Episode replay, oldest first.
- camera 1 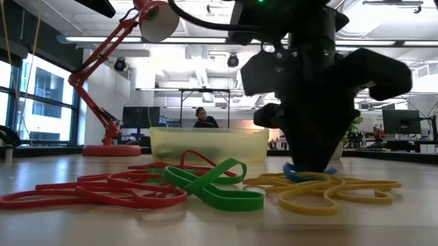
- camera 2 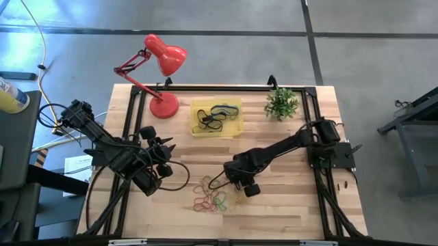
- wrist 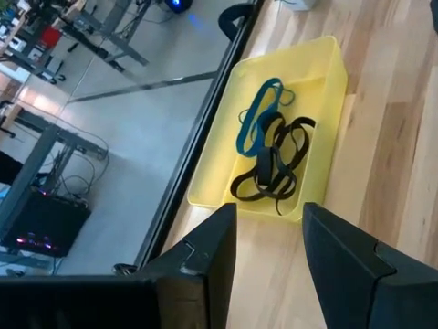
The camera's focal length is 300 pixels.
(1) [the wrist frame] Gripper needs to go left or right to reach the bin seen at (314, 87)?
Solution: Right for the bin seen at (314, 87).
